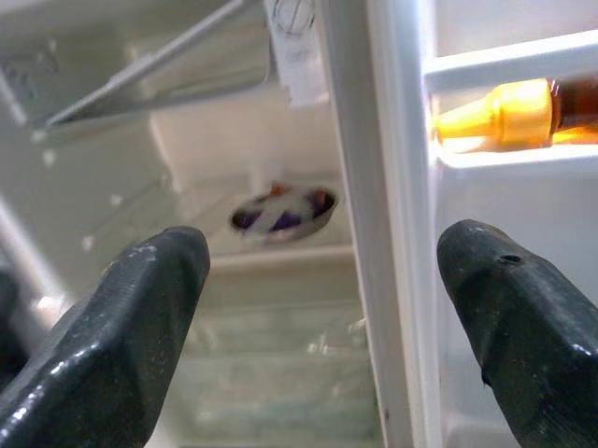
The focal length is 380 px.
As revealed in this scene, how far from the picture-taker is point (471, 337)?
0.276ft

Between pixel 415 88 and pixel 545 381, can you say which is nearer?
pixel 545 381

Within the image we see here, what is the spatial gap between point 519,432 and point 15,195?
1.751ft

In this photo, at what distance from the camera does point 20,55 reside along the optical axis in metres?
0.46

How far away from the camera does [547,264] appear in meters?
0.07

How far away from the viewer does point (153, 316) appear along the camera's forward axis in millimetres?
68

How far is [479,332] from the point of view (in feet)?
0.26

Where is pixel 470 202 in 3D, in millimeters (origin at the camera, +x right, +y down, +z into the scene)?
(92, -12, 208)

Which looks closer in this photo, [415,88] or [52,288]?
[415,88]

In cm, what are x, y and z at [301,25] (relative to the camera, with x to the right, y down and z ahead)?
(-0.1, -17.9, 34.3)

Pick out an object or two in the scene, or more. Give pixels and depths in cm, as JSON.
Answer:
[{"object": "bowl", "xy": [280, 206], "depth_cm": 53.0}]

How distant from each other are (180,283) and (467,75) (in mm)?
160

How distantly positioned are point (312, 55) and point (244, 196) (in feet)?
0.99

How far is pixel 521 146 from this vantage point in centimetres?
19.1

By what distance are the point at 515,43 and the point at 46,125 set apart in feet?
1.70

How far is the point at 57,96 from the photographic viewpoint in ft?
1.64

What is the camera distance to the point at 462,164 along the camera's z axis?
7.69 inches
